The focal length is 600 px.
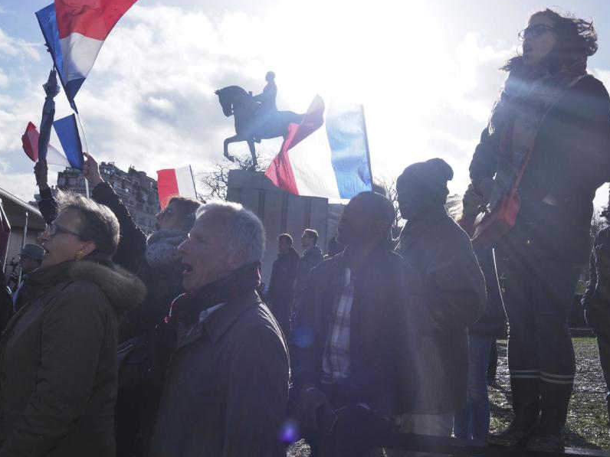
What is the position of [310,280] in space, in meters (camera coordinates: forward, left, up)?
(2.58, -0.02, -0.22)

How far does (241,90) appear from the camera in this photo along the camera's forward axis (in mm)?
17650

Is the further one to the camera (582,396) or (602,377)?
(602,377)

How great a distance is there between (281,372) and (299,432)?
30 centimetres

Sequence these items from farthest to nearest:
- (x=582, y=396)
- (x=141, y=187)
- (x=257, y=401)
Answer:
(x=141, y=187), (x=582, y=396), (x=257, y=401)

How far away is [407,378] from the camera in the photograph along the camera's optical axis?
229cm

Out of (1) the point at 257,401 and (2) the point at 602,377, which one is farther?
(2) the point at 602,377

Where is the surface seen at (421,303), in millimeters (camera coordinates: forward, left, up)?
(2463, -482, -310)

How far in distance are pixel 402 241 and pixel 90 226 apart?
4.68 feet

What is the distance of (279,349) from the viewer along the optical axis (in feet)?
6.35

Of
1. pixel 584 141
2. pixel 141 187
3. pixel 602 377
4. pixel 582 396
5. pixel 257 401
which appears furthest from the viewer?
pixel 141 187

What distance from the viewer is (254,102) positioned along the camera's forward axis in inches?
694

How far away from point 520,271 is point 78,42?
13.1 feet

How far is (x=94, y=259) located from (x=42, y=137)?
9.28 feet

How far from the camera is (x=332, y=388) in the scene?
228 centimetres

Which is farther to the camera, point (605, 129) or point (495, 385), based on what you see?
point (495, 385)

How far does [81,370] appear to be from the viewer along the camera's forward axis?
2.06 metres

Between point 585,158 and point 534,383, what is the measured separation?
0.95m

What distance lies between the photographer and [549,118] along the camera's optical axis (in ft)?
8.18

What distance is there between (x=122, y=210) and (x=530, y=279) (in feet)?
7.95

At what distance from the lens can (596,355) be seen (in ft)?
37.8

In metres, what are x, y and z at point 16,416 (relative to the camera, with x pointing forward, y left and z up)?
(2.10, 1.01, -0.66)

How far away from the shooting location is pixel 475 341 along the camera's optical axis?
4195 mm
